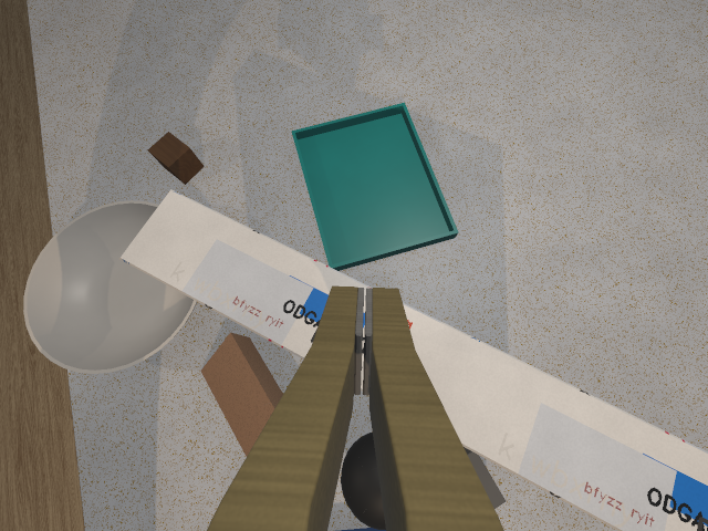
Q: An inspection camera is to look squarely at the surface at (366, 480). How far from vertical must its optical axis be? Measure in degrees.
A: 26
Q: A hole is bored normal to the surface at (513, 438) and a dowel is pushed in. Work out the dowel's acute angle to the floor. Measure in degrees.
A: 90
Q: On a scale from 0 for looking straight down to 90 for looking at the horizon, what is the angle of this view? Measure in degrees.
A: 17
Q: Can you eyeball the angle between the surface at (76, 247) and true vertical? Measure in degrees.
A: 36
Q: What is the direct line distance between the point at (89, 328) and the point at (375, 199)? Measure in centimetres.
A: 32.2
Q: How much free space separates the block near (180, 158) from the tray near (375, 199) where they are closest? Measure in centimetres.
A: 11.1
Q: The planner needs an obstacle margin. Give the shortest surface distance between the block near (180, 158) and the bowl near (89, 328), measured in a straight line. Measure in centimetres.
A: 4.7
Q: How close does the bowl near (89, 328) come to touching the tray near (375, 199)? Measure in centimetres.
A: 11.7
